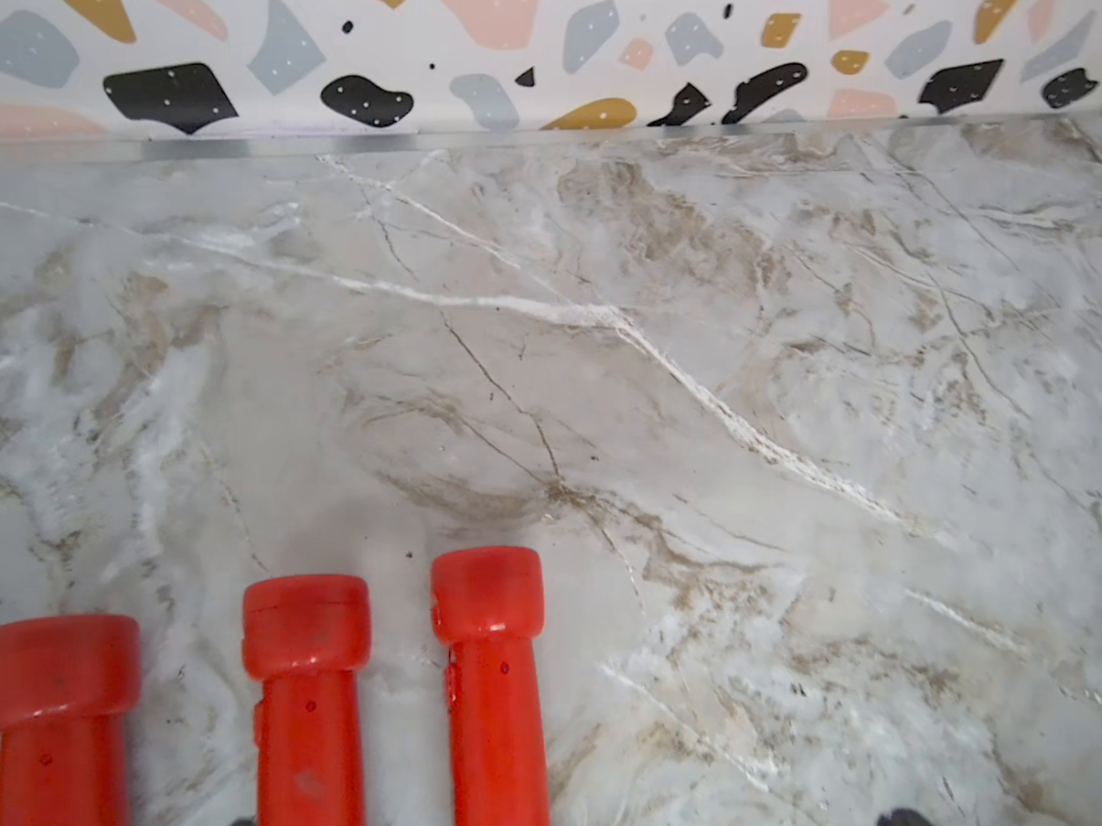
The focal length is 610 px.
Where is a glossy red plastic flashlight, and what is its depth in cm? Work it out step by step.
Position in the image: (491, 578)
Endpoints: (450, 733), (540, 726)
Apparent size = √((540 − 450)² + (733 − 726)²) = 90 px
True size ≈ 3.3 cm
Depth = focal length × true size / apparent size = 610 × 3.3 / 90 = 22.4 cm
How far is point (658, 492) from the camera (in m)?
0.30
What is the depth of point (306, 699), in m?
0.22
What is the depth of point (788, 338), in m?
0.34
